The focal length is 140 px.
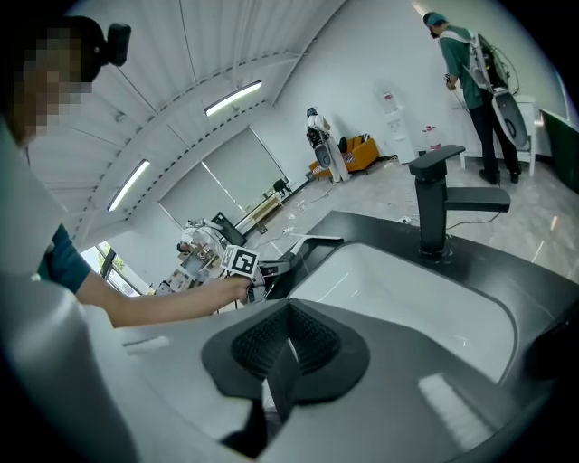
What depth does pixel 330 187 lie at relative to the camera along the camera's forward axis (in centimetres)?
304.8

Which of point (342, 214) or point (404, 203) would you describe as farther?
point (404, 203)

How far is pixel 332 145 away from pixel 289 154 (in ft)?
6.840

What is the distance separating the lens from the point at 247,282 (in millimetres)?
343

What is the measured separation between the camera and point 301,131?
3676mm

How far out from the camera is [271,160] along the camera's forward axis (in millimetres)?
4057

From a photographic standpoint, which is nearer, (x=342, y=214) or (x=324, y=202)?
(x=342, y=214)

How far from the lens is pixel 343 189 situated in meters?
2.583

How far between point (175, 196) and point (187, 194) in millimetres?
417

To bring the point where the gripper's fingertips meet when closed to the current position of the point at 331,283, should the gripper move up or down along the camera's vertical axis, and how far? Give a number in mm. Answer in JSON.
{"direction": "down", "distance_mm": 91}

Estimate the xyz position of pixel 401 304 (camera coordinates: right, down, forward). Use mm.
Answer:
(237, 155, 218)

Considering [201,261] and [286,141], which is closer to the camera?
[201,261]

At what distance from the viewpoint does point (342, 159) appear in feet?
8.394

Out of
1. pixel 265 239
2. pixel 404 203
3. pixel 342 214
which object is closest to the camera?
pixel 342 214

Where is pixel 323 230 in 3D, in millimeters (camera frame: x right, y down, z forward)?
(135, -2, 517)

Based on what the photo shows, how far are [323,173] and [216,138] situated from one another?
3.240 m

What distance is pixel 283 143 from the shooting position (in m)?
3.983

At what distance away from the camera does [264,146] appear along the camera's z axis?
3.835 m

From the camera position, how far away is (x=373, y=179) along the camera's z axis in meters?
2.141

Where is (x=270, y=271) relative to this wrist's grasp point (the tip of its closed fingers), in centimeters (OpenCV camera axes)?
(-4.3, 6.6, 27.9)

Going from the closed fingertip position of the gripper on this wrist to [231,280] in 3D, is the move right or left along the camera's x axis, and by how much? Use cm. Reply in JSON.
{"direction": "left", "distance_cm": 14.5}

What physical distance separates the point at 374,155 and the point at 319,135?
1.245 m

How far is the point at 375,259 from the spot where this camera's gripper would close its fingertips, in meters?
0.300

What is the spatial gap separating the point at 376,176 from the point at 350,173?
2.701 ft

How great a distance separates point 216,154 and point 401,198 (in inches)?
176.62

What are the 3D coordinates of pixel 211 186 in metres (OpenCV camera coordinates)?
(-2.295, -1.313, 3.664)

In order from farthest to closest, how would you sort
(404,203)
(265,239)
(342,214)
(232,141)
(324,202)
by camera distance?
(232,141), (265,239), (324,202), (404,203), (342,214)
